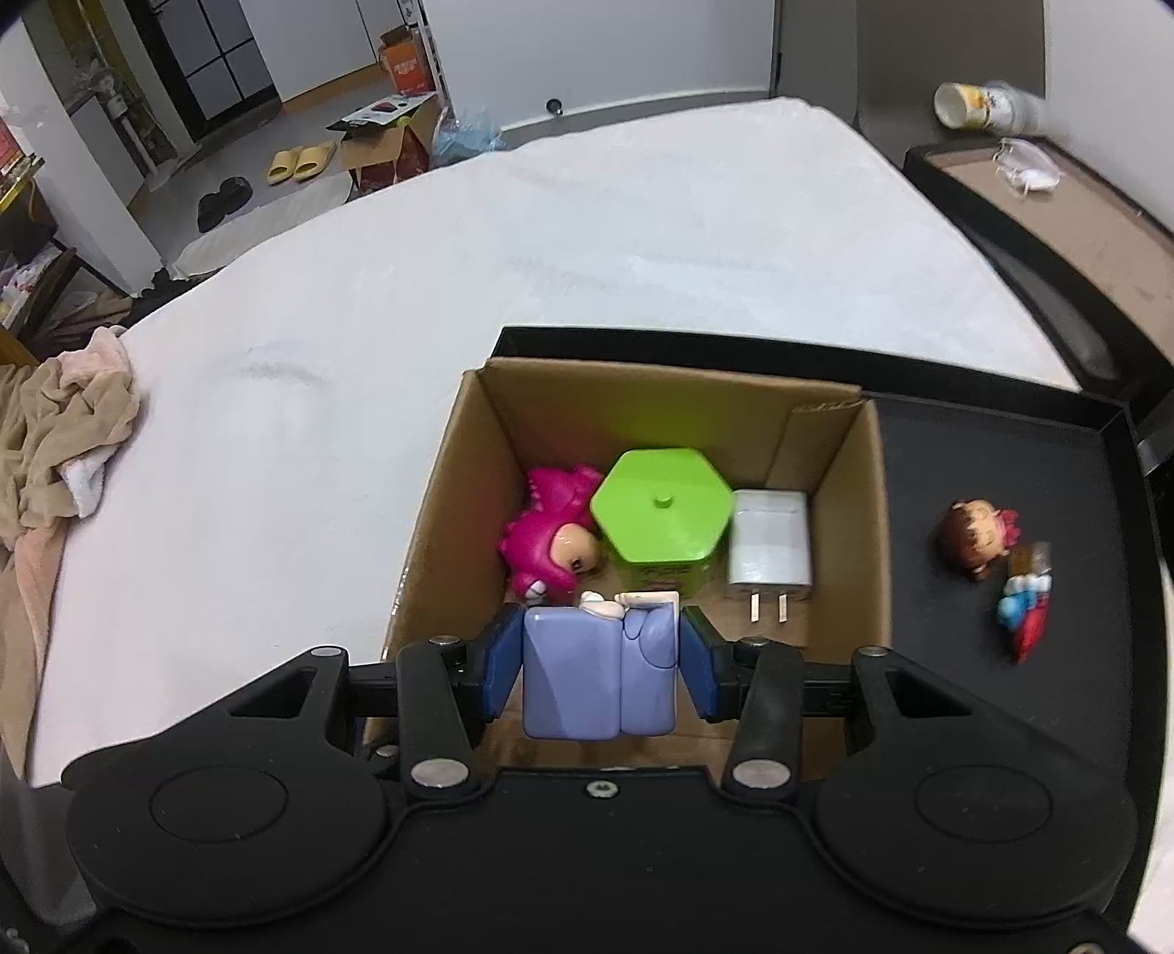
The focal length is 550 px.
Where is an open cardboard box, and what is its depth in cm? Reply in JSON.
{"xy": [850, 483], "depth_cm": 19.0}
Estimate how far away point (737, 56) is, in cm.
114.6
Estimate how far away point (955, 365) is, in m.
0.257
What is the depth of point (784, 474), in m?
0.230
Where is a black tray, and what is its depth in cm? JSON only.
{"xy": [1012, 456], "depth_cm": 26.2}
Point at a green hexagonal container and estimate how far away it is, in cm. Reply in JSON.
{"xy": [660, 514], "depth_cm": 21.3}
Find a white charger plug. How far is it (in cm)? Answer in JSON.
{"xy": [771, 547], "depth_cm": 23.0}
